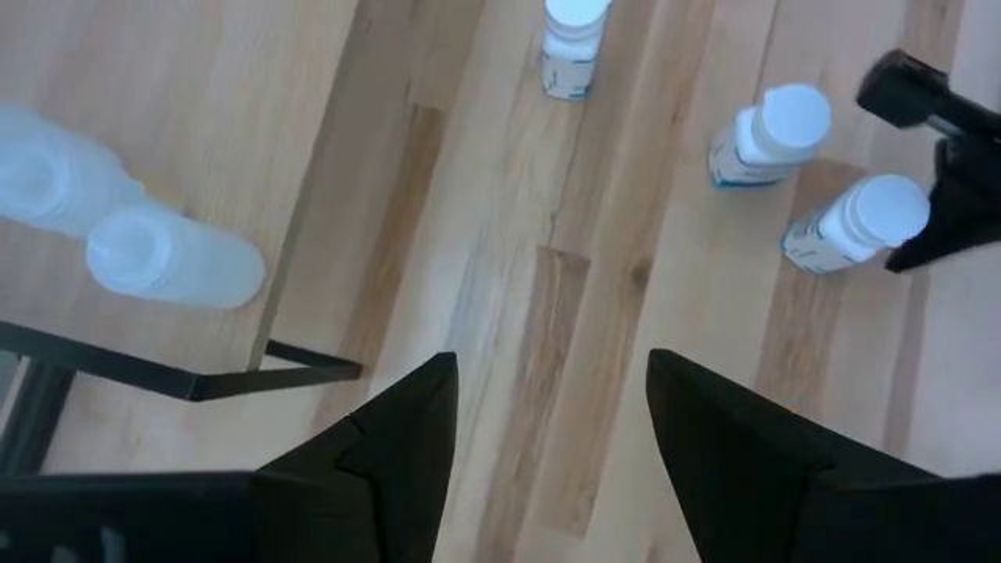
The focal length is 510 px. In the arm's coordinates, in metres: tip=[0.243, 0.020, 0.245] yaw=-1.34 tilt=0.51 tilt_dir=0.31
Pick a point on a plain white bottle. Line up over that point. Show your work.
Plain white bottle: pixel (161, 257)
Spot straight below the gripper: (537, 372)
Gap right in the image: about -0.134 m
Gap up in the image: about 0.041 m
Image right, in the arm's axes = (cos(yaw), sin(yaw)) = (cos(-1.34), sin(-1.34)) = (0.229, -0.973)
Image up, in the arm's axes = (-sin(yaw), cos(yaw)) = (0.973, 0.229)
Move = gap right * image right + gap up * image up = -0.134 * (0.229, -0.973) + 0.041 * (0.973, 0.229) = (0.009, 0.140) m
Goal = tip + move = (0.243, 0.020) + (0.009, 0.140) = (0.252, 0.160) m
Length of the move = sqrt(0.009^2 + 0.140^2) = 0.140 m
Lined up to begin with (within 0.02 m)? 0.140 >= 0.02, so no
